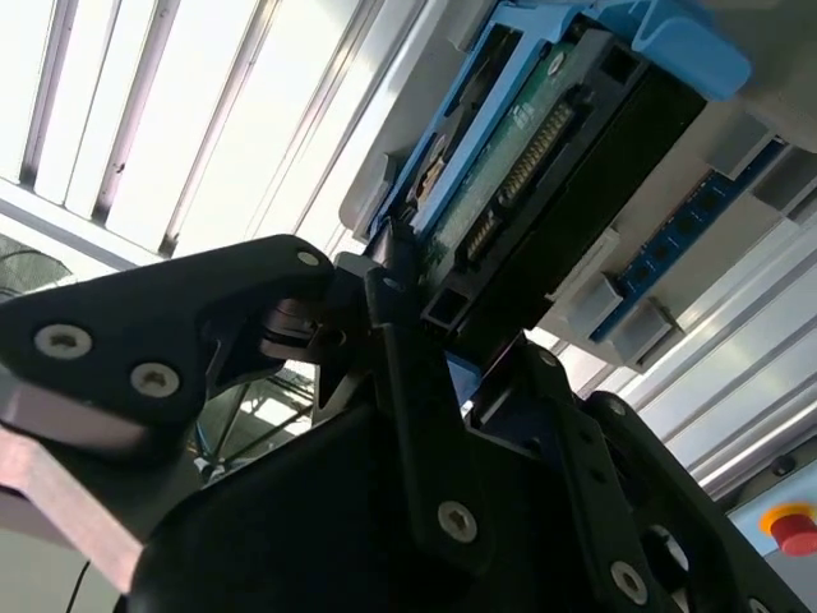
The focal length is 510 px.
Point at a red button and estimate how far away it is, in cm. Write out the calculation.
Pixel: (793, 530)
Endpoints: (794, 515), (794, 556)
Span in pixels = 556 - 515 = 41 px
Actual span ≈ 2.8 cm
Depth = focal length * actual span / span in pixels = 510 * 2.8 / 41 = 34.8 cm
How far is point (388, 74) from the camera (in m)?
0.25
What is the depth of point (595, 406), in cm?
11.8
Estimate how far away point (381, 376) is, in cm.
8.7
